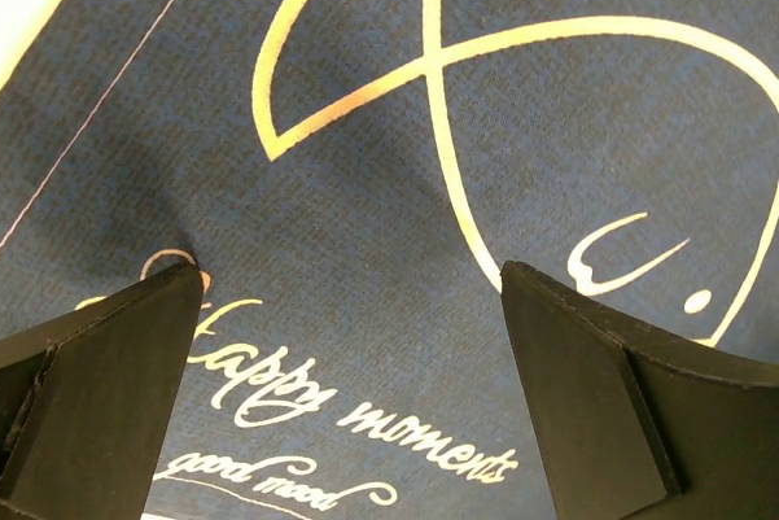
Estimate how far the placemat at (377, 157) sits to the left or right of the gripper tips. Answer in cm.
=> 0.9 centimeters right
Depth of the placemat at (377, 157) from the viewer?
(A) 22.1 centimeters
(B) 50.7 centimeters
(C) 14.5 centimeters
(D) 33.5 centimeters
=> (C)
